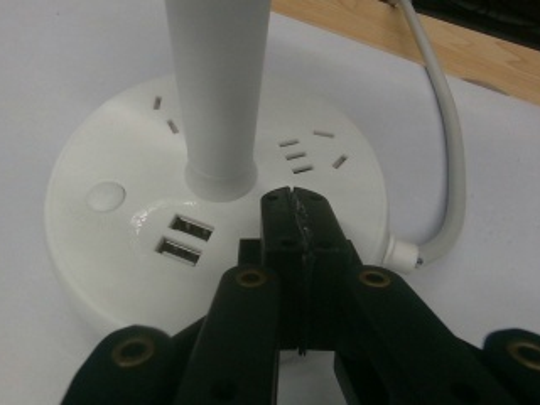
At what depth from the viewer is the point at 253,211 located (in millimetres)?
118

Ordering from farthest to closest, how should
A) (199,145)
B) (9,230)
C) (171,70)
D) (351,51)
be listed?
(351,51) > (171,70) > (9,230) > (199,145)

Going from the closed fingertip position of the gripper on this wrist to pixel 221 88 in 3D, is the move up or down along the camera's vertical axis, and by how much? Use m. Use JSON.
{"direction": "up", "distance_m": 0.033}

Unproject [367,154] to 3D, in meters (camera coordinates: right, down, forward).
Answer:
(0.036, -0.018, 0.138)

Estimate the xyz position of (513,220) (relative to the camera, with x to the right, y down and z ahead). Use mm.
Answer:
(107, 8, 165)

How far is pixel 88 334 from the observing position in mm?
120

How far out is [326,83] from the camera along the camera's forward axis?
20.4cm

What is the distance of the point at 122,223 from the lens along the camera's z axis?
0.11 m

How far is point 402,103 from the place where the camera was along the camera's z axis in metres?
0.20

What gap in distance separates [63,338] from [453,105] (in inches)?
8.06

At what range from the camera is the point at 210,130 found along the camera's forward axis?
0.10 metres

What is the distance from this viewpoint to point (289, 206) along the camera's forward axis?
0.09 meters

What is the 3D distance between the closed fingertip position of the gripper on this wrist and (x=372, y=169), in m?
0.04

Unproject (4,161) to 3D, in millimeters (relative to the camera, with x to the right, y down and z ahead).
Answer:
(-116, -18, 154)

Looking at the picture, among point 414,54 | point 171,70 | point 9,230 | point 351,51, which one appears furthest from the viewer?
point 414,54

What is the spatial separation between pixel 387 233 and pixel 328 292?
5.4 centimetres

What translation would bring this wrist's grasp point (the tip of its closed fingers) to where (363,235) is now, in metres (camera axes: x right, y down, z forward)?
(0.026, 0.004, 0.005)

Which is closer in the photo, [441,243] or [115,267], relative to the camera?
[115,267]

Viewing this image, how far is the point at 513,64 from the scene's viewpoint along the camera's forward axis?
267 mm

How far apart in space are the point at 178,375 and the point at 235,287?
0.02 metres

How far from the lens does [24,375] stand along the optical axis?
11.2cm

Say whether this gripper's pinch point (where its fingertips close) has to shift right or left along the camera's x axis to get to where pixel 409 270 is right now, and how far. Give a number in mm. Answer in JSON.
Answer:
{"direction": "right", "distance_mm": 43}

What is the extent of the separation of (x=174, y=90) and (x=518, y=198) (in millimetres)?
160

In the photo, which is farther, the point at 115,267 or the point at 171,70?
the point at 171,70

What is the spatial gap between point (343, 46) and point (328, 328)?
0.19m

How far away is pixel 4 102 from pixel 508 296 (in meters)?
0.24
